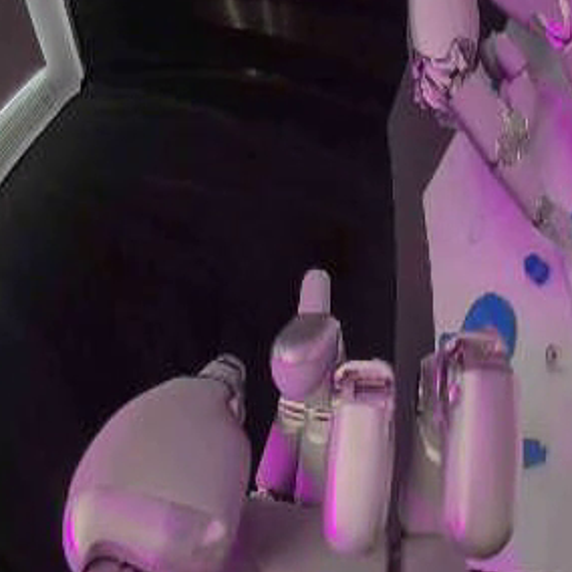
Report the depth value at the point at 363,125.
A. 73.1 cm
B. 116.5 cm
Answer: B.
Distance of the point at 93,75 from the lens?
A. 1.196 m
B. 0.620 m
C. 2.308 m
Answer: A.
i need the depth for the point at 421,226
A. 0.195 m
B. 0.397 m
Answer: B.
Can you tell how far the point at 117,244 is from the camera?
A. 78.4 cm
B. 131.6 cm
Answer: A.
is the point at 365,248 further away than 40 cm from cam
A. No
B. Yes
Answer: B.
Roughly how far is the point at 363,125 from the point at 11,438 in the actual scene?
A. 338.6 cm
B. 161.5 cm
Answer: B.
